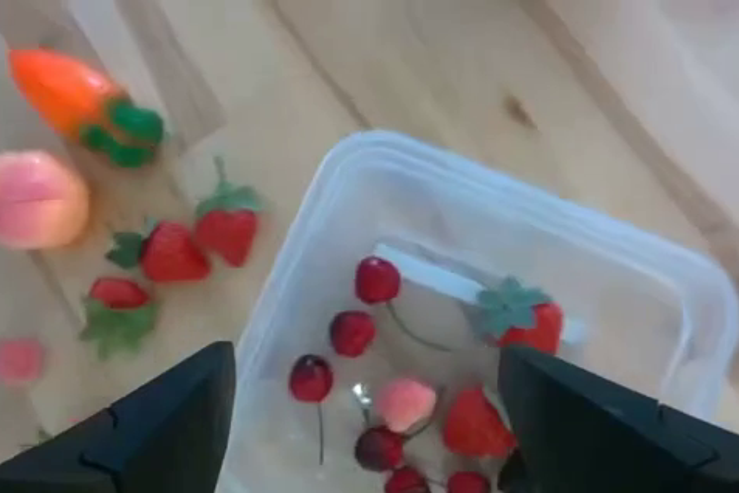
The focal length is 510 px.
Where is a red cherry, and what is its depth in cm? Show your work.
Location: (378, 278)
Edge pixels: (355, 279), (400, 279)
Apparent size = 400 − 355 = 45 px
Physical size ≈ 2.3 cm
Depth = focal length × physical size / apparent size = 510 × 2.3 / 45 = 26.1 cm
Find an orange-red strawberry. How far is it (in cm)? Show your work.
Location: (479, 436)
Edge pixels: (452, 401), (490, 454)
Apparent size = √((490 − 452)² + (454 − 401)²) = 65 px
Physical size ≈ 3.0 cm
Depth = focal length × physical size / apparent size = 510 × 3.0 / 65 = 23.5 cm
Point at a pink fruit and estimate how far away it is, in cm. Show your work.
Location: (406, 397)
Edge pixels: (384, 423), (424, 384)
Apparent size = √((424 − 384)² + (423 − 384)²) = 56 px
Physical size ≈ 2.8 cm
Depth = focal length × physical size / apparent size = 510 × 2.8 / 56 = 25.5 cm
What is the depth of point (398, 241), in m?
0.270
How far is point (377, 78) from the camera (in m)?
0.283
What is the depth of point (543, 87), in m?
0.274
